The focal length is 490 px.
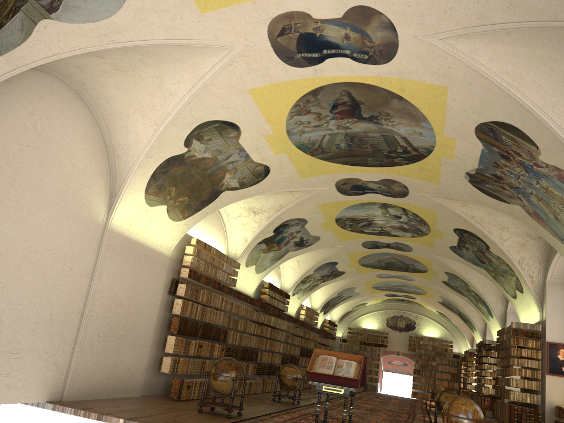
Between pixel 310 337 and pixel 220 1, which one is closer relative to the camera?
pixel 220 1

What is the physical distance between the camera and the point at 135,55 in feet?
31.3

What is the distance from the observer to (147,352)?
14.0 meters

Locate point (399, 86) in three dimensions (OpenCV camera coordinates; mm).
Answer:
(2455, -2820, 10195)

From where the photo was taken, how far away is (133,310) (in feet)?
43.0

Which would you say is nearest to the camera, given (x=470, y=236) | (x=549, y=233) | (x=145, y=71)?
(x=145, y=71)

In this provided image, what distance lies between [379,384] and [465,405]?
32.1 m

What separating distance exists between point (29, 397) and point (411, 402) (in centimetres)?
2608

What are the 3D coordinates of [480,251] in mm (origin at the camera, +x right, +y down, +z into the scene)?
(7338, 1118, 18099)

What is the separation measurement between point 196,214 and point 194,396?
550cm

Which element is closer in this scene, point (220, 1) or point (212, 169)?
point (220, 1)

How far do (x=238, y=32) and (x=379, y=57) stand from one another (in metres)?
2.74

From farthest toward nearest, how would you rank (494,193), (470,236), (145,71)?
(470,236), (494,193), (145,71)

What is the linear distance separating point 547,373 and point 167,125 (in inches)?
524

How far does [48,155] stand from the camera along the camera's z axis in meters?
10.0

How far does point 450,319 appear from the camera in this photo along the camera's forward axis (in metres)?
38.7

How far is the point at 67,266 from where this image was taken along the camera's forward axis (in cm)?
1076

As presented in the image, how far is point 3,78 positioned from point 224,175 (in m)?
6.80

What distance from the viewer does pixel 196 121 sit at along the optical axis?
11479mm

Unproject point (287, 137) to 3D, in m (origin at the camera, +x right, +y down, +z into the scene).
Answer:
(0.14, -2.23, 13.07)

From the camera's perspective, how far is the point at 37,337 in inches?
397

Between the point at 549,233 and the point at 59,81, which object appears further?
the point at 549,233

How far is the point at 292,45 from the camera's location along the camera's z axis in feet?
31.1
